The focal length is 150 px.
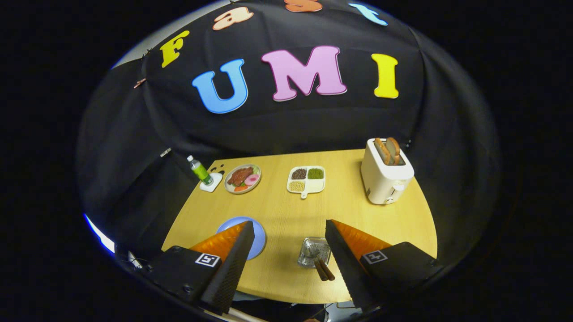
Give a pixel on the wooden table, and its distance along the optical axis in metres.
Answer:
[286, 209], 0.519 metres

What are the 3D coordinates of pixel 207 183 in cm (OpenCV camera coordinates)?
(-45.7, 10.6, 72.3)

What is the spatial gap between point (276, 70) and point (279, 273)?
0.886 m

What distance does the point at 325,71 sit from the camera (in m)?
0.507

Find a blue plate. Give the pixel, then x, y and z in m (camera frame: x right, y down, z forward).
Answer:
(258, 239), at (-0.107, 0.280, 0.427)

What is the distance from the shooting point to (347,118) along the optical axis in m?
0.669

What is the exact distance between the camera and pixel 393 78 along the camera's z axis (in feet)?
1.478

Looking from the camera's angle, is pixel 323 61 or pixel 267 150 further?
pixel 267 150

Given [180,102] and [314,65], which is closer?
[314,65]

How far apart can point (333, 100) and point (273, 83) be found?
0.970ft

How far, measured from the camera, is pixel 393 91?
503mm

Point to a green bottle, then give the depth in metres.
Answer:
(199, 170), 0.664 metres

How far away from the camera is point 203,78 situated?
21.32 inches

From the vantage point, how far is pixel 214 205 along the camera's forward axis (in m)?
0.605

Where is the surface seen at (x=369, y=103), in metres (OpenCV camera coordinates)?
(0.397, -0.362, 0.587)

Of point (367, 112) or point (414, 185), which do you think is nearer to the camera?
point (414, 185)

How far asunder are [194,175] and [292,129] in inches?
36.16

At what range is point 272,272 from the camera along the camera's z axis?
12.85 inches

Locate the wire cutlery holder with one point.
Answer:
[312,251]

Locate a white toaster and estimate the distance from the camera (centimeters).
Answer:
(386, 172), 34.2 centimeters

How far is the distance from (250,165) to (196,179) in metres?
0.652

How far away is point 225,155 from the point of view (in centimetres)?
93.6
